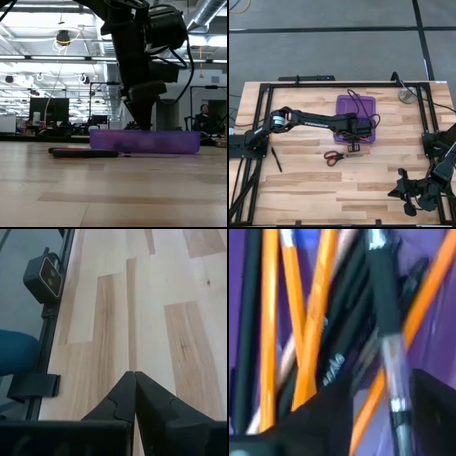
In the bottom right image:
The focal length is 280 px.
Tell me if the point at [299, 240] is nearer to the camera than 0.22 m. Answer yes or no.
Yes.
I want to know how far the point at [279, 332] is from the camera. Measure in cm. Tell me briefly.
The point at [279, 332] sits 15.0 cm from the camera.
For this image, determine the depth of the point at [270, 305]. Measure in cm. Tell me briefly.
The point at [270, 305] is at a depth of 14.1 cm.
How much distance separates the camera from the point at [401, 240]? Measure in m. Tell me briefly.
The point at [401, 240] is at a depth of 0.129 m.
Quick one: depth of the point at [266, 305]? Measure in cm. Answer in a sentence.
The distance between the lens and the point at [266, 305] is 14.1 cm.
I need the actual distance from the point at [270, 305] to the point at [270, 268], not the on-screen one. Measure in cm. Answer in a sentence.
The direct distance between the point at [270, 305] and the point at [270, 268] works out to 1.8 cm.
